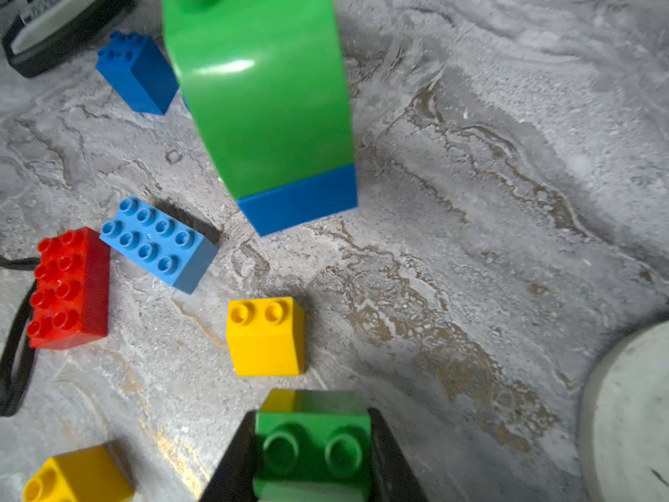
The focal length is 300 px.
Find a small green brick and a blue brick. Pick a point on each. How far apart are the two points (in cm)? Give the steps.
Small green brick: at (312, 427), depth: about 8.2 cm
Blue brick: at (173, 251), depth: about 16.9 cm
Gap across the image: about 9.2 cm
Depth gap = 16.9 - 8.2 = 8.7 cm
Total distance = sqrt(gap across the image^2 + depth gap^2) = sqrt(9.2^2 + 8.7^2) = 12.7 cm
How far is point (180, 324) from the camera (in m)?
0.17
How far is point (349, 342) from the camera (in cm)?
15.5
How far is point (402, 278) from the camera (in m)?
0.16
